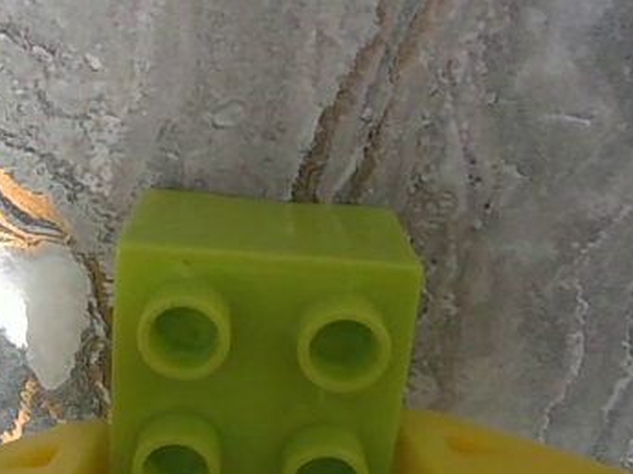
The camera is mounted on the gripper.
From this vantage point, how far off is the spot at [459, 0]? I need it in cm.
~8.4 cm.
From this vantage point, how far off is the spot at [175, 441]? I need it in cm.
~7.2 cm.
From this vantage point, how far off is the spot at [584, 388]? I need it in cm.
~10.4 cm.
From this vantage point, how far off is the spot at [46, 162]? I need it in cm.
~8.7 cm.
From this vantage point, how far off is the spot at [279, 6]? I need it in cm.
~8.2 cm.
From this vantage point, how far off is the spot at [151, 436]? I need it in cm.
~7.3 cm.
